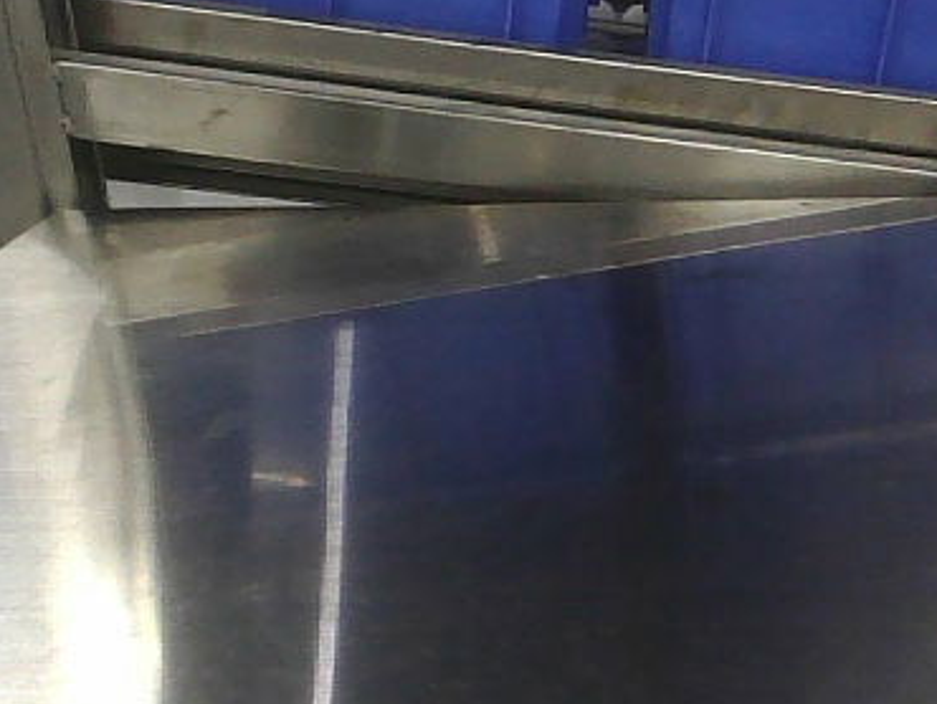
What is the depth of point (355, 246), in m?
0.674
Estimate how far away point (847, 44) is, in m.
0.706
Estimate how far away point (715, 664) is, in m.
0.301
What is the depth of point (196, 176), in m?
0.734
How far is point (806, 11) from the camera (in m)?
0.702
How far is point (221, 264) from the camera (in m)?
0.673
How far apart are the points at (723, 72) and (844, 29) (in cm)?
7.4
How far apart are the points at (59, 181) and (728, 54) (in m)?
0.369
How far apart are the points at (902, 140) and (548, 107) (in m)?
0.197
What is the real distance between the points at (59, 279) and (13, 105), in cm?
9.3
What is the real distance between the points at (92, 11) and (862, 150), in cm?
42.6
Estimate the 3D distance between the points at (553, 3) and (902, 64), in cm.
20.2
